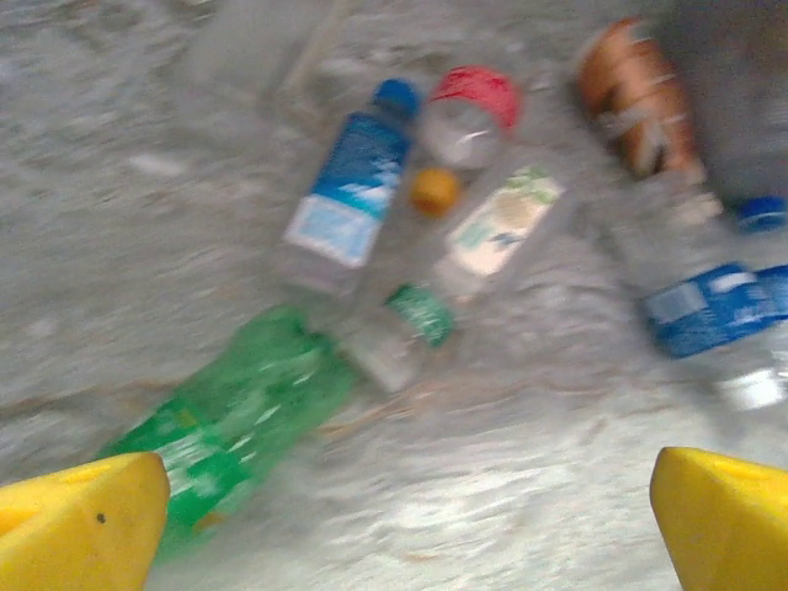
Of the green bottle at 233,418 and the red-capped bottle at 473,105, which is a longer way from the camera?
red-capped bottle
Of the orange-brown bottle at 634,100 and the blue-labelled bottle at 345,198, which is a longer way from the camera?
orange-brown bottle
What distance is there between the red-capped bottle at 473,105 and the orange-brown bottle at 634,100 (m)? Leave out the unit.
0.143
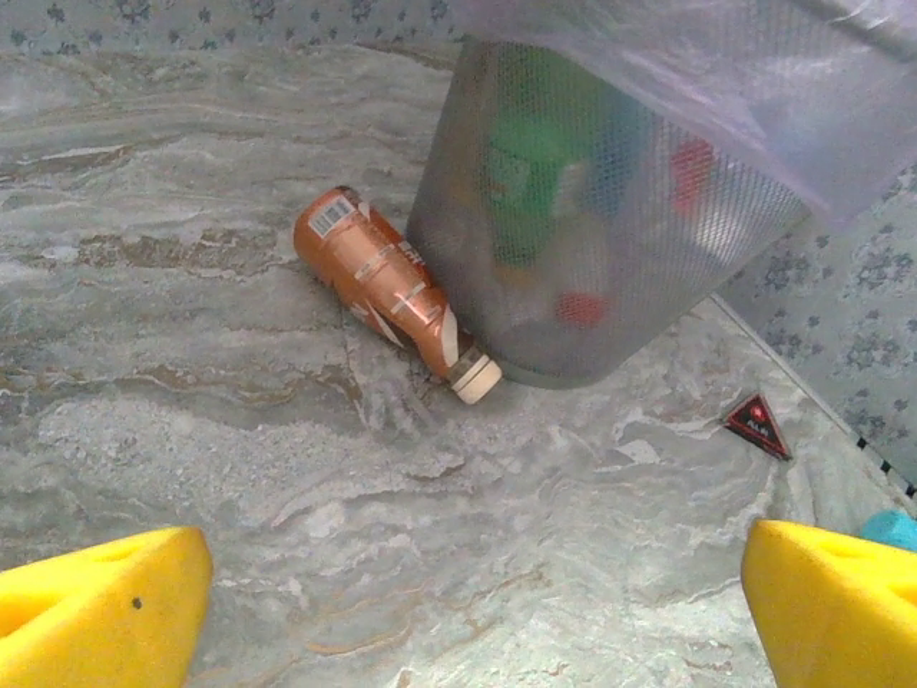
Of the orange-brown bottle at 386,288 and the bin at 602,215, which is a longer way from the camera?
orange-brown bottle
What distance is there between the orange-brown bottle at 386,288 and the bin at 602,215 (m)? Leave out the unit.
0.136
